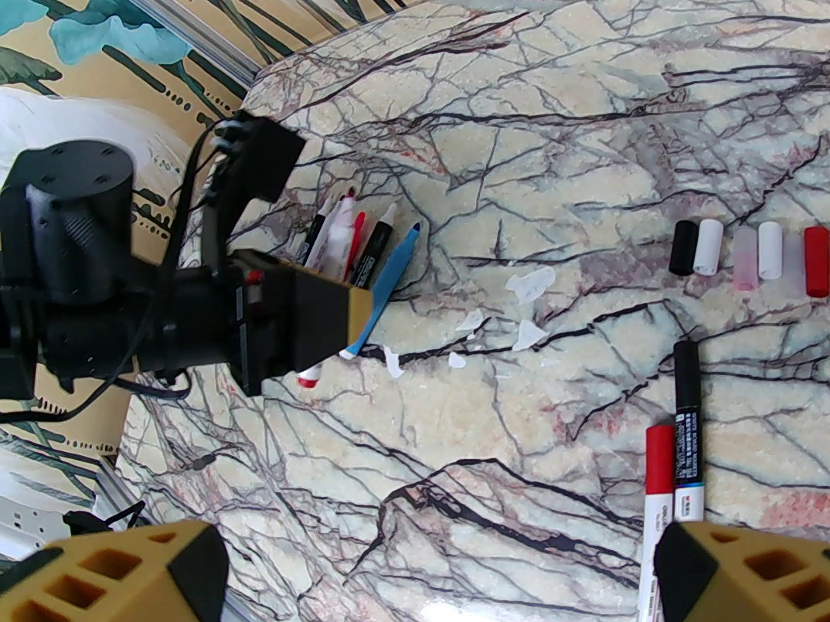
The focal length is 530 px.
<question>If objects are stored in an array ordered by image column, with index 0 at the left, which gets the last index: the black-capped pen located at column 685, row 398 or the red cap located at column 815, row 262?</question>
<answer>the red cap</answer>
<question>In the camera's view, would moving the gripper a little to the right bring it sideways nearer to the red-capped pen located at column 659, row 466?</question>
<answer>yes</answer>
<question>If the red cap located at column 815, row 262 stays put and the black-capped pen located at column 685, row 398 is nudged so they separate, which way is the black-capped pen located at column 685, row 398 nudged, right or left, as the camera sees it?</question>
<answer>left</answer>
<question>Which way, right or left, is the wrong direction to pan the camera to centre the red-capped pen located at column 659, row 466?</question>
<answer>left</answer>
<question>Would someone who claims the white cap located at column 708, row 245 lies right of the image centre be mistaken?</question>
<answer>no</answer>
